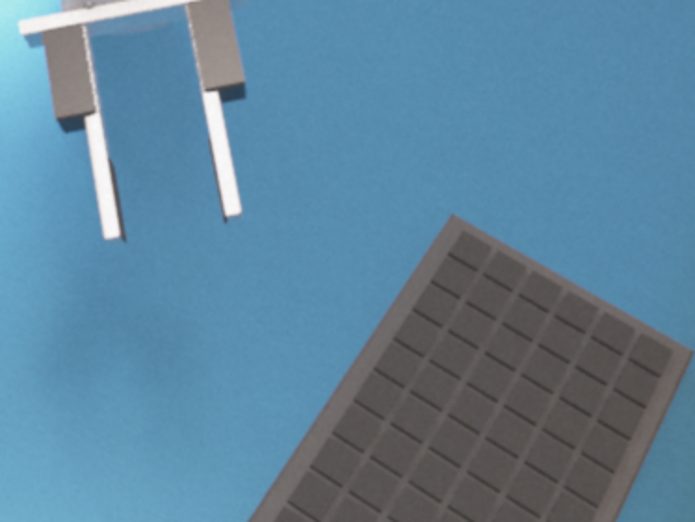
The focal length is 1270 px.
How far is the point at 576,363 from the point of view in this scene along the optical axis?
607mm

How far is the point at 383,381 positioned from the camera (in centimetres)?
57.9

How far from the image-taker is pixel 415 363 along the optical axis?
58.7cm

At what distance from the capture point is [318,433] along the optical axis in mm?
562

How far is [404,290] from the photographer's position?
610mm

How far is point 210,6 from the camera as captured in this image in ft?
1.62

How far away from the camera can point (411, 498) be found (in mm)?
552

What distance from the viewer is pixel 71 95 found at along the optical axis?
0.48 m
